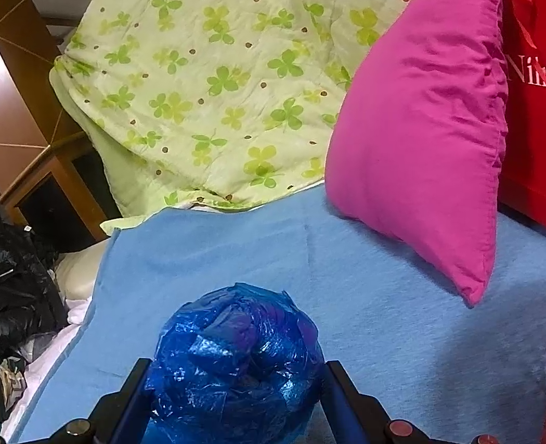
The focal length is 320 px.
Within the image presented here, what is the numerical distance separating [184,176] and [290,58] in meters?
0.480

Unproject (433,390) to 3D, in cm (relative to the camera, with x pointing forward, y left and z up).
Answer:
(20.4, -13.2, -12.4)

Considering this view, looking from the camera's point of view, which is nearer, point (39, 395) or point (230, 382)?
point (230, 382)

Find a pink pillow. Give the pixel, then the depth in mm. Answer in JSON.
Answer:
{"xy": [421, 130], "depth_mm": 279}

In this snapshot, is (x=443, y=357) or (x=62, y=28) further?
(x=62, y=28)

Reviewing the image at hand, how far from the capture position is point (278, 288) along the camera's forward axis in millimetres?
411

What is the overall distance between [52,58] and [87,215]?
2.438 feet

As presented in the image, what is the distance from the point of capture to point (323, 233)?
0.484 metres

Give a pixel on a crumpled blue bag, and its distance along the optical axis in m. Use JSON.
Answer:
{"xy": [236, 378], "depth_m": 0.095}

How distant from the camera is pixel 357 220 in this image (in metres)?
0.475

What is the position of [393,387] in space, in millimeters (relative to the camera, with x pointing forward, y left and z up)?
(222, -103, -128)

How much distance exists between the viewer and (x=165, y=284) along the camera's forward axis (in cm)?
58.6

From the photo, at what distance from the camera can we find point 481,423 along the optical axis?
0.160m

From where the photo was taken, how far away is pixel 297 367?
0.105 meters

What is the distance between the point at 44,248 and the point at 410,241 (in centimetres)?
103.4

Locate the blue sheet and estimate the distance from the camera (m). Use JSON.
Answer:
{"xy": [411, 328], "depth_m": 0.268}

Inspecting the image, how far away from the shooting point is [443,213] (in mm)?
273

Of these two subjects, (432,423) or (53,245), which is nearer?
(432,423)

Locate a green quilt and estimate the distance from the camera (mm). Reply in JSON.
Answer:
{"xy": [229, 57], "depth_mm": 900}

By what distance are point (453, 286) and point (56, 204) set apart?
1.173 metres

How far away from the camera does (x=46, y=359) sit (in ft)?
1.796
